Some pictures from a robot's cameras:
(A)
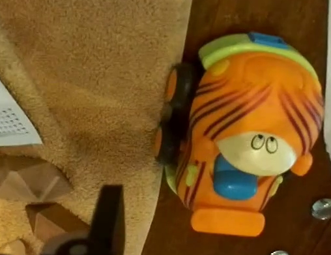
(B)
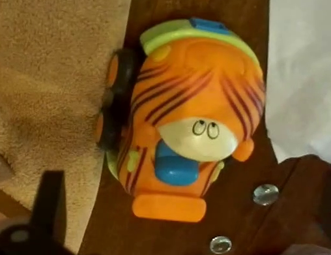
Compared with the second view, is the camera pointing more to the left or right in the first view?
Left

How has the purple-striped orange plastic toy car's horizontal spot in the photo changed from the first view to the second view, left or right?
Left

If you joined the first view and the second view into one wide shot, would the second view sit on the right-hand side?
Yes

